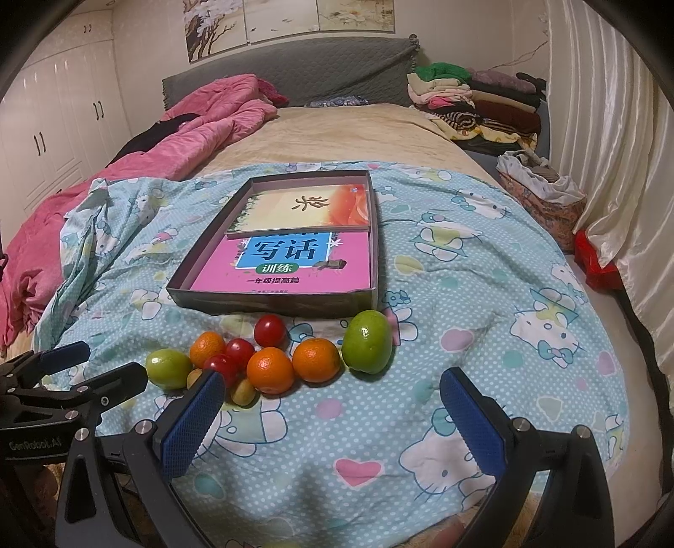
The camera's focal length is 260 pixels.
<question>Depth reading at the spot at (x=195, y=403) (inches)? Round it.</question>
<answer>3 inches</answer>
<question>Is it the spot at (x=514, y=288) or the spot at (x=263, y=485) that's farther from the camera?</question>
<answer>the spot at (x=514, y=288)</answer>
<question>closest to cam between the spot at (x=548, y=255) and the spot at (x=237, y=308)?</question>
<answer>the spot at (x=237, y=308)</answer>
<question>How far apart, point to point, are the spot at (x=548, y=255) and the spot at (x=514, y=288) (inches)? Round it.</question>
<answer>5 inches</answer>
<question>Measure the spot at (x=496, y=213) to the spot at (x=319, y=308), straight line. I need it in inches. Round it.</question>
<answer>14 inches</answer>
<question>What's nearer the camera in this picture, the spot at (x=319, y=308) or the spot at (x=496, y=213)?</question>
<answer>the spot at (x=319, y=308)</answer>
